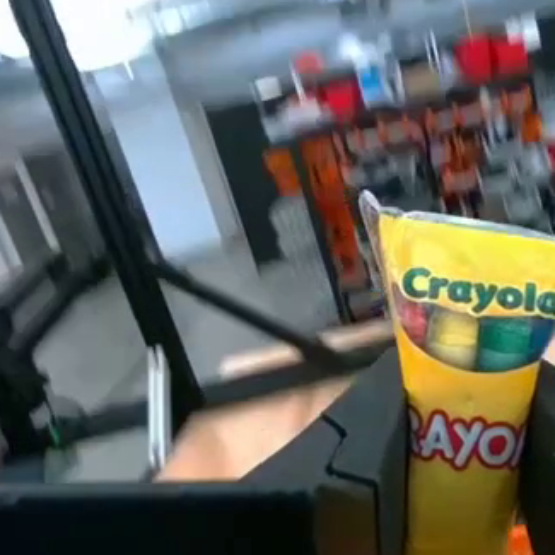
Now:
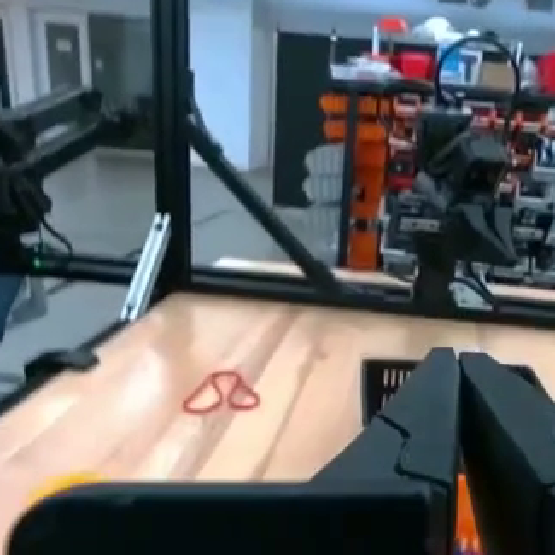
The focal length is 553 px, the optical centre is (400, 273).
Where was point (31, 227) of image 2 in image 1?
[37, 404]
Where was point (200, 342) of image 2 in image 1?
[234, 460]
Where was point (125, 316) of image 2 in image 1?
[154, 462]
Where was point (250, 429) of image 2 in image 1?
hidden
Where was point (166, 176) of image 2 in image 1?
[144, 314]
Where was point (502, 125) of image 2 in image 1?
[444, 123]
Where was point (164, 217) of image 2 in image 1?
[157, 350]
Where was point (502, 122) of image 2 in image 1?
[442, 118]
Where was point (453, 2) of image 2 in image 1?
[356, 15]
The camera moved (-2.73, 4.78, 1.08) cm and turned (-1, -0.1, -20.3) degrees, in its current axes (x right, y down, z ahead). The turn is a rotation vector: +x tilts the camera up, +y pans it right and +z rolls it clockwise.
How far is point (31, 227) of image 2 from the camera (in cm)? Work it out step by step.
Same point in image 1: (37, 404)
Lens distortion: small
Corrected for the turn = (37, 404) rotated by (1, 0.1, 20.3) degrees = (18, 261)
Parallax in y = 261 - 227 = 34 px
Pixels from centre = 261 - 273 = -12 px
Depth = (focal length × move down - pixels from centre × move ahead) / parallax = (553 × 4.78 - (-12) × 1.08) / 34 = (2643.34 - (-12.96)) / 34 = 2656.3 / 34 = 78.1 cm
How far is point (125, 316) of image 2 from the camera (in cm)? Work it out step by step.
Same point in image 1: (154, 462)
Lens distortion: small
Corrected for the turn = (154, 462) rotated by (1, 0.1, 20.3) degrees = (108, 355)
Parallax in y = 355 - 316 = 39 px
Pixels from centre = 355 - 273 = 82 px
Depth = (focal length × move down - pixels from centre × move ahead) / parallax = (553 × 4.78 - 82 × 1.08) / 39 = (2643.34 - 88.56) / 39 = 2554.78 / 39 = 65.5 cm
